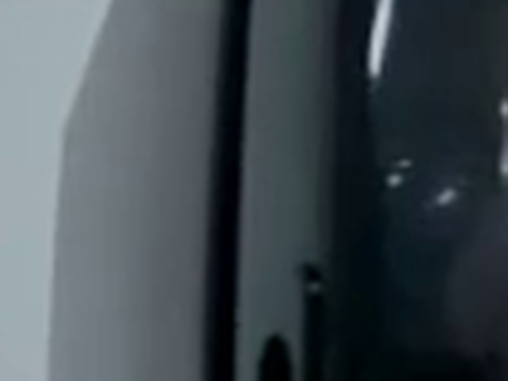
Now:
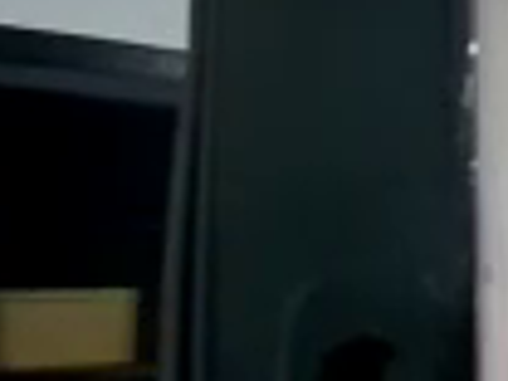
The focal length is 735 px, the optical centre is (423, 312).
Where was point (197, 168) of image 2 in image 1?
moved
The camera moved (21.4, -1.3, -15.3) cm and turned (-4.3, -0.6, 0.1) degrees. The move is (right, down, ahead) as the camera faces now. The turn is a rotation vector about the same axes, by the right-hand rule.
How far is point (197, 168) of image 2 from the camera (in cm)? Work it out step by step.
Match in image 1: it moved, so can't triangulate
Depth ≈ 11.7 cm
